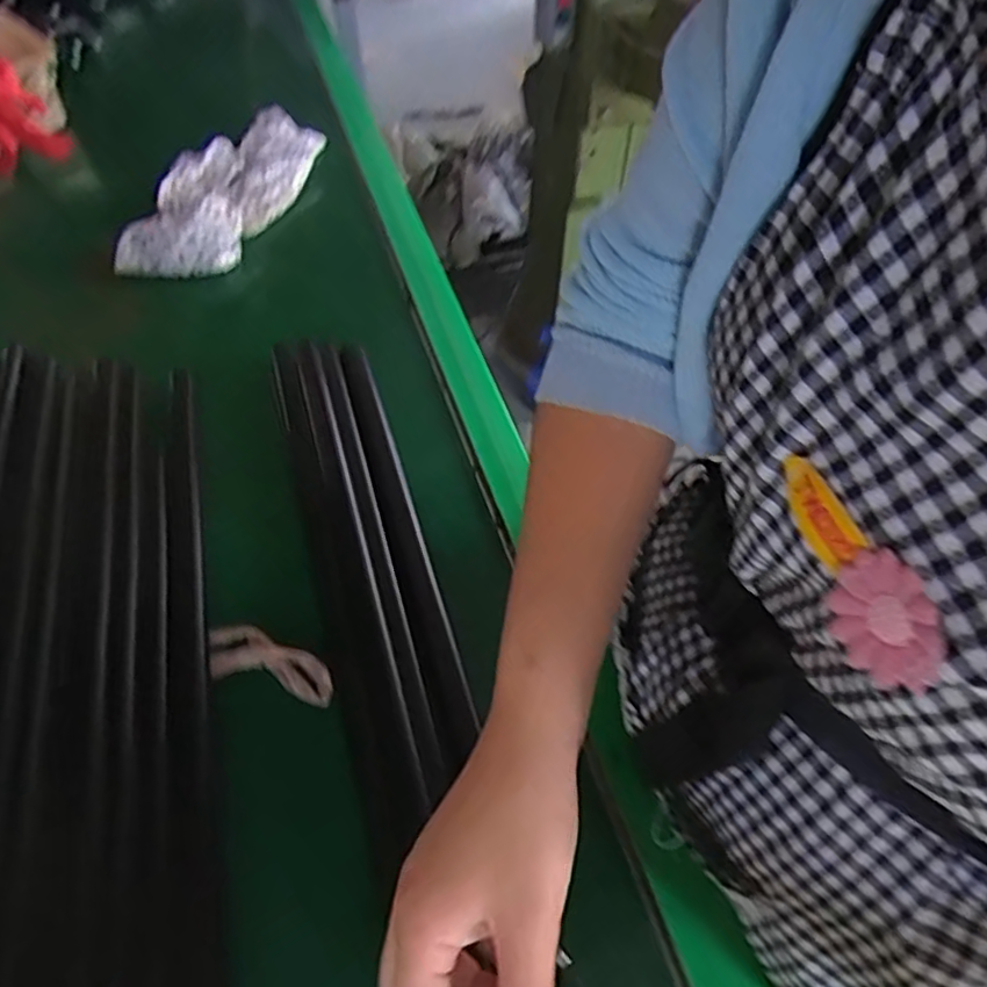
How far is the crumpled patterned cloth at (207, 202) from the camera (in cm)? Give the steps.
Opposite edges: (282, 108), (126, 276)
Actual size ≈ 25.7 cm
Apparent size = √((282 − 126)² + (276 − 108)²) = 229 px
Focal length ≈ 690 px
Distance = focal length × actual size / apparent size = 690 × 25.7 / 229 = 77.4 cm
